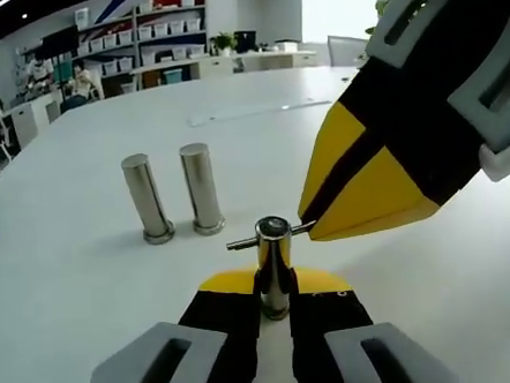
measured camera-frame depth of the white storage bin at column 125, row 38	153.1 inches
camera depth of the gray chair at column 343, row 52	60.0 inches
